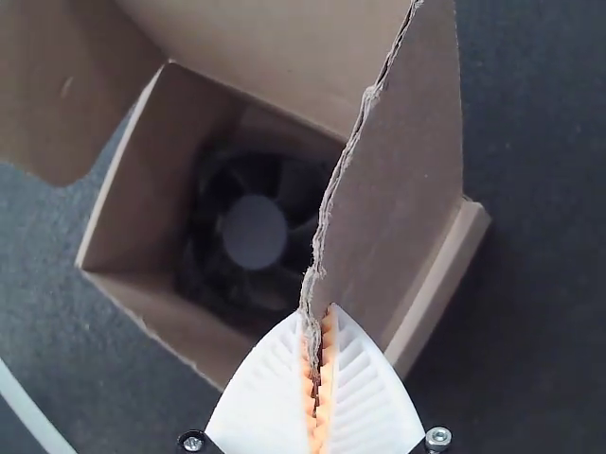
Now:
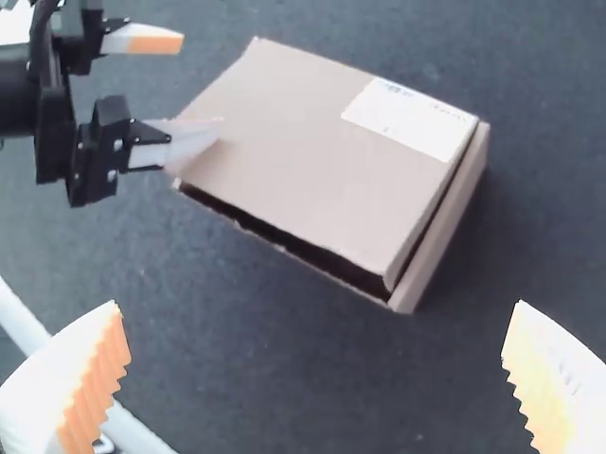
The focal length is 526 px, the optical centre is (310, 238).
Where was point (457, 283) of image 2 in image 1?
[443, 378]
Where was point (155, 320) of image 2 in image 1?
[104, 382]
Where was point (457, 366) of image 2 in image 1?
out of view
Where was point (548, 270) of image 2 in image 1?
[564, 366]
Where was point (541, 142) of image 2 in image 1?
[570, 185]
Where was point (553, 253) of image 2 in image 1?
[573, 344]
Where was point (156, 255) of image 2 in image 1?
[99, 311]
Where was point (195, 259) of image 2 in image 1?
hidden
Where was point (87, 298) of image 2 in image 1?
[41, 347]
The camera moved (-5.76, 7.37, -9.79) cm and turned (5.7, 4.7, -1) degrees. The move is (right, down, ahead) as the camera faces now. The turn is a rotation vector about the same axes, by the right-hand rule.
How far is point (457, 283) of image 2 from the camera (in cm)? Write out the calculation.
Match in image 1: (443, 378)
Lens distortion: too large to triangulate
Depth by eye ≈ 36.7 cm
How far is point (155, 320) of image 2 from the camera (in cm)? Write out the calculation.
Match in image 1: (104, 382)
Lens distortion: too large to triangulate
Depth by eye ≈ 43.7 cm
